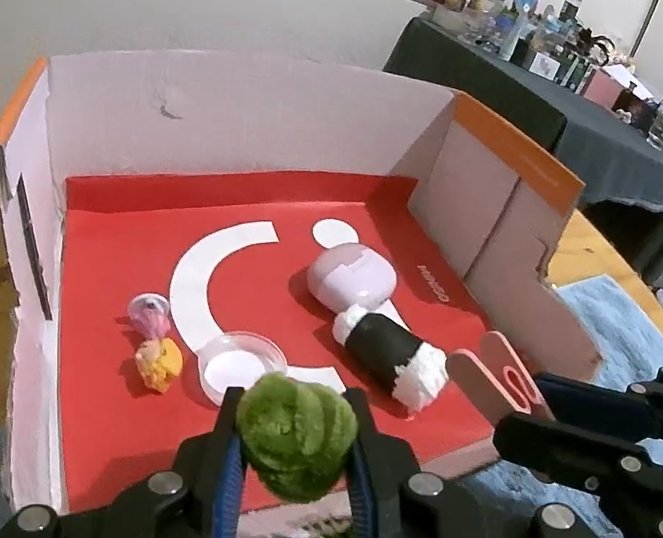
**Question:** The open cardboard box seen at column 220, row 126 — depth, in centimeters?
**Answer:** 25.9

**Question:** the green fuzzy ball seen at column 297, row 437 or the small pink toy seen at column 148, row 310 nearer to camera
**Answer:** green fuzzy ball

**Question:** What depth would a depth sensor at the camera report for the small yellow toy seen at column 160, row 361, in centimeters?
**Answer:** 17.5

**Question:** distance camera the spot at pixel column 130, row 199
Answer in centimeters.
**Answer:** 25.9

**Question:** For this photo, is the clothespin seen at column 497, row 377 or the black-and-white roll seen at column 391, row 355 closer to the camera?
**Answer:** clothespin

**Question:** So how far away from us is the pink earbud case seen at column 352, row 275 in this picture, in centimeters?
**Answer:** 24.7

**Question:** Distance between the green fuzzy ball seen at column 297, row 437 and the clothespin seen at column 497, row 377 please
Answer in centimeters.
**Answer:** 8.9

